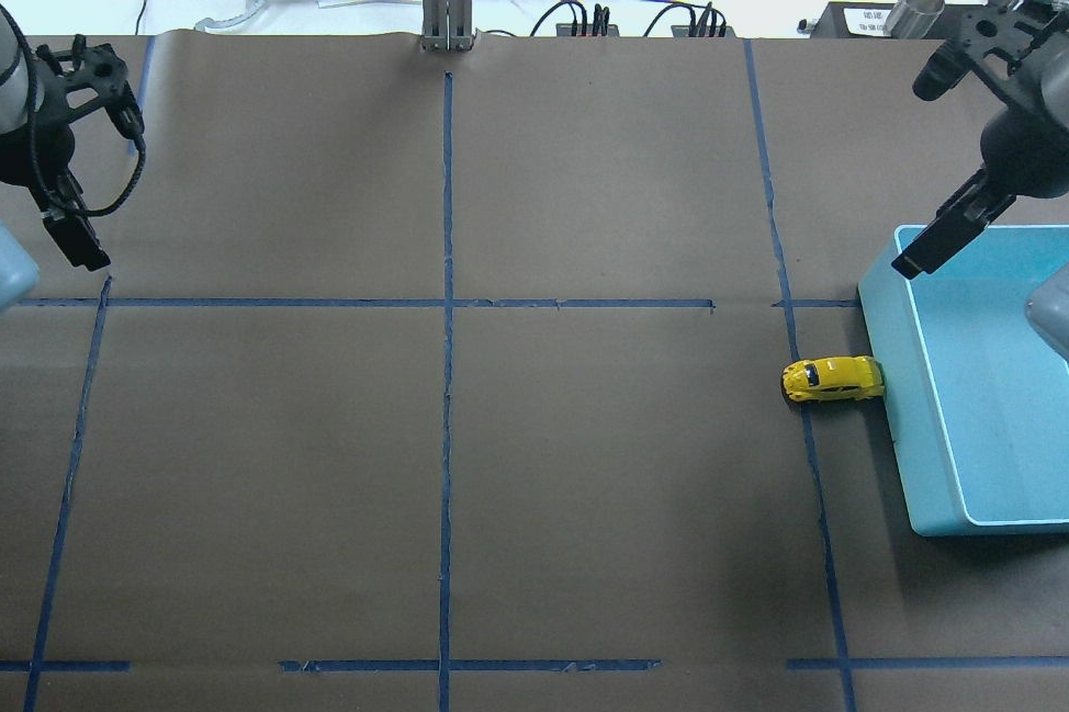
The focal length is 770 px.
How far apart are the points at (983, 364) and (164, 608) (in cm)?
92.6
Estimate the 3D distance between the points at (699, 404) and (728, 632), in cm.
24.4
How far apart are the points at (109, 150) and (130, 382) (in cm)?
32.4
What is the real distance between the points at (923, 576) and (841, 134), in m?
0.556
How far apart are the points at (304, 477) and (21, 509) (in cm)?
29.6
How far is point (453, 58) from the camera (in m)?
1.021
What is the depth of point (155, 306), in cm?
89.3
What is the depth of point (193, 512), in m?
0.809
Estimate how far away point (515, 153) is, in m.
0.979
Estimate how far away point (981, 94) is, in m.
1.017
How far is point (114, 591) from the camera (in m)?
0.780
